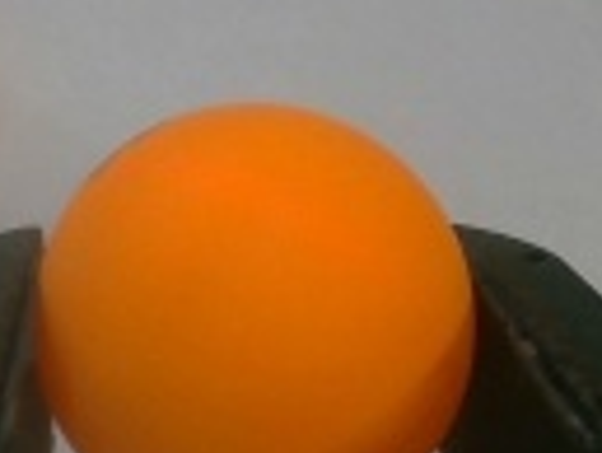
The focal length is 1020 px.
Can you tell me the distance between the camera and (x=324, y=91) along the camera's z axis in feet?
0.854

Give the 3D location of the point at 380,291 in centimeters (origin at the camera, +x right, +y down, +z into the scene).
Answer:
(0.5, 0.5, 7.1)

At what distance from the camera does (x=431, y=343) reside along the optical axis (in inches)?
2.92

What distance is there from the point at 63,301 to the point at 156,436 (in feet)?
0.044

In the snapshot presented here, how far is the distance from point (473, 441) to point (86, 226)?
36 mm

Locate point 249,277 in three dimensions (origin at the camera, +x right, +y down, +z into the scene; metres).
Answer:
(-0.004, 0.003, 0.068)

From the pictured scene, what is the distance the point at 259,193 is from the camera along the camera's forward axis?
70mm

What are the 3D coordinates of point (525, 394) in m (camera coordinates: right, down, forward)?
(0.016, 0.012, 0.078)

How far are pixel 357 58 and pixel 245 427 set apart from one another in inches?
8.27

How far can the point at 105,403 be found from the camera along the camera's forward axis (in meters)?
0.073

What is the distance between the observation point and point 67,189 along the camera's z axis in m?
0.221

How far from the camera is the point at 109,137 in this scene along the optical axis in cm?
23.2

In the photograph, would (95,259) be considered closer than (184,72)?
Yes

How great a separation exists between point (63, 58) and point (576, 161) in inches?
5.23

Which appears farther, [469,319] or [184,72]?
[184,72]

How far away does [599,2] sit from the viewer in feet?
1.023

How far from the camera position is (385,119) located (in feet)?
0.857

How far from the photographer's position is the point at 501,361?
0.081m

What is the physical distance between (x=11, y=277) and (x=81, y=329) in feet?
0.057

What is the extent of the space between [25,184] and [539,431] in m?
0.164
